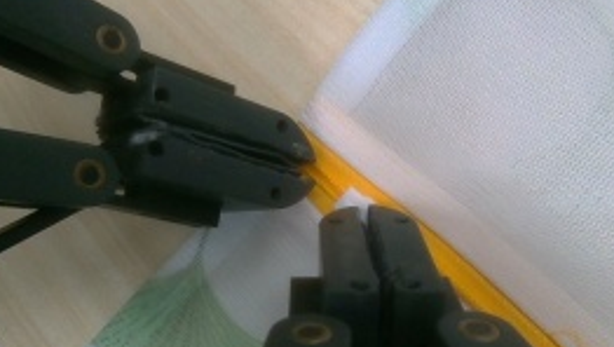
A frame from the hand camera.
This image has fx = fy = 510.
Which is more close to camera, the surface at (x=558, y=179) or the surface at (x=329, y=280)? The surface at (x=329, y=280)
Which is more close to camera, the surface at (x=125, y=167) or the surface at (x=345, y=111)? The surface at (x=125, y=167)
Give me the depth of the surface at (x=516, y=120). 4.4 inches
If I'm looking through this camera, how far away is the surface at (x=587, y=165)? 4.2 inches
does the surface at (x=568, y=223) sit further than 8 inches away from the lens No
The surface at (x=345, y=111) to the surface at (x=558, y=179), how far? 2.0 inches
